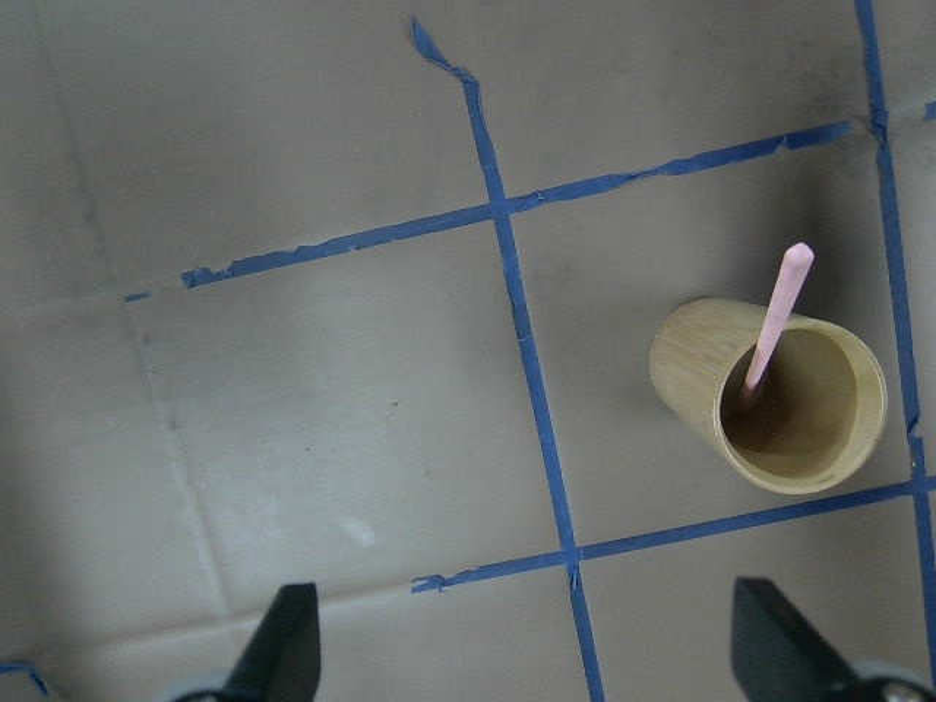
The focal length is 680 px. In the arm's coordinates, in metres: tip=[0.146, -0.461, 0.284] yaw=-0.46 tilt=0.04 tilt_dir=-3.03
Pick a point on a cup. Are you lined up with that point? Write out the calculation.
Cup: at (810, 430)
Where the gripper would land: (505, 390)
Error right in the picture ≈ 0.159 m
Error up in the picture ≈ -0.008 m
Picture right, in the arm's axes = (cos(yaw), sin(yaw)) = (cos(-0.46), sin(-0.46)) = (0.896, -0.444)
Picture up, in the arm's axes = (-sin(yaw), cos(yaw)) = (0.444, 0.896)
Move = error right × picture right + error up × picture up = 0.159 × (0.896, -0.444) + (-0.008) × (0.444, 0.896) = (0.139, -0.078) m
Target = tip + move = (0.146, -0.461) + (0.139, -0.078) = (0.285, -0.539) m
Distance to move = √(0.139² + (-0.078)²) = 0.159 m
Lined up (within 0.02 m)? 0.159 ≥ 0.02, so no
